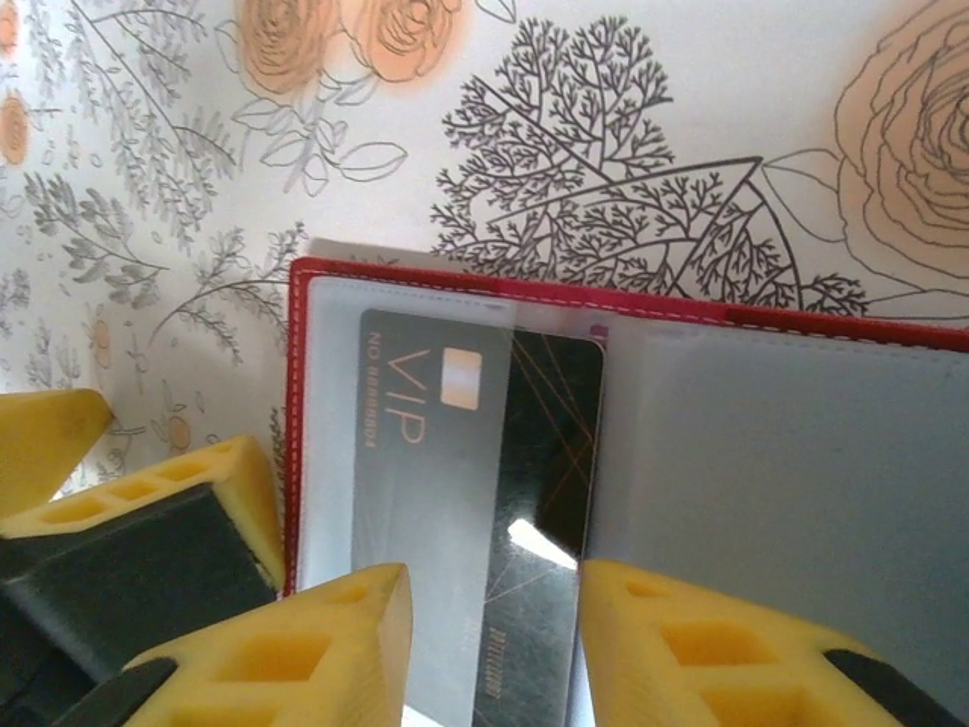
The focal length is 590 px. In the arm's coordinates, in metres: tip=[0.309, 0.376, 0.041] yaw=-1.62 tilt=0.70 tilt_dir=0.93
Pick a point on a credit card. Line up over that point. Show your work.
Credit card: pixel (471, 455)
Spot straight below the gripper: (560, 546)
Gap right in the picture: about -0.019 m
Gap up in the picture: about 0.015 m
Picture right, in the arm's axes = (cos(yaw), sin(yaw)) = (cos(-1.62), sin(-1.62)) = (-0.049, -0.999)
Picture up, in the arm's axes = (-sin(yaw), cos(yaw)) = (0.999, -0.049)
Move = gap right * picture right + gap up * picture up = -0.019 * (-0.049, -0.999) + 0.015 * (0.999, -0.049) = (0.016, 0.018) m
Target = tip + move = (0.309, 0.376) + (0.016, 0.018) = (0.325, 0.394) m
Distance to move = sqrt(0.016^2 + 0.018^2) = 0.024 m
Lined up before moving (within 0.02 m)? 0.024 >= 0.02, so no
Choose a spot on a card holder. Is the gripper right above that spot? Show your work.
Card holder: pixel (788, 455)
Spot straight below the gripper: (560, 546)
Gap right in the picture: about 0.038 m
Gap up in the picture: about 0.021 m
Picture right, in the arm's axes = (cos(yaw), sin(yaw)) = (cos(-1.62), sin(-1.62)) = (-0.049, -0.999)
Picture up, in the arm's axes = (-sin(yaw), cos(yaw)) = (0.999, -0.049)
Move = gap right * picture right + gap up * picture up = 0.038 * (-0.049, -0.999) + 0.021 * (0.999, -0.049) = (0.019, -0.039) m
Target = tip + move = (0.309, 0.376) + (0.019, -0.039) = (0.328, 0.337) m
Distance to move = sqrt(0.019^2 + (-0.039)^2) = 0.043 m
Lined up (within 0.02 m)? 0.043 >= 0.02, so no
